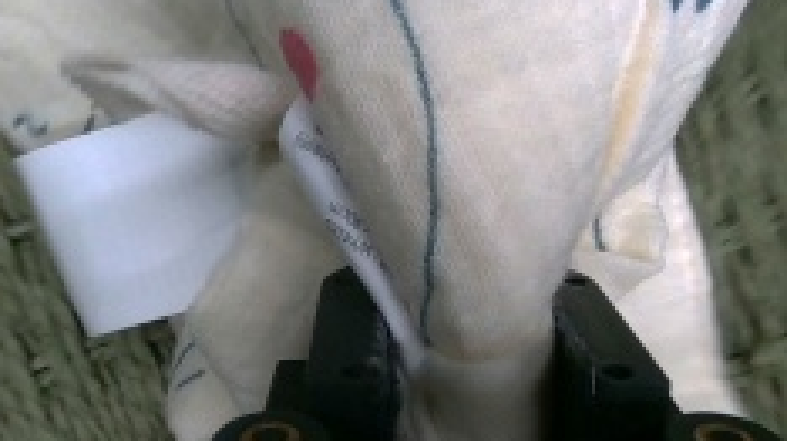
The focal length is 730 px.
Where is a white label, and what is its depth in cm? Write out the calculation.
Location: (136, 186)
Edges: (121, 125), (183, 310)
Size in pixels = sqrt((183 - 121)**2 + (310 - 125)**2) = 195 px
Real size ~ 2.5 cm
Distance = focal length * real size / size in pixels = 730 * 2.5 / 195 = 9.4 cm
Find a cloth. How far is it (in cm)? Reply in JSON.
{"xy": [492, 25], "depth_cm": 7.0}
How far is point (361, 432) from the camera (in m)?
0.075
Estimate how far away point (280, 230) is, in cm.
9.2
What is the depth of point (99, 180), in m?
0.093
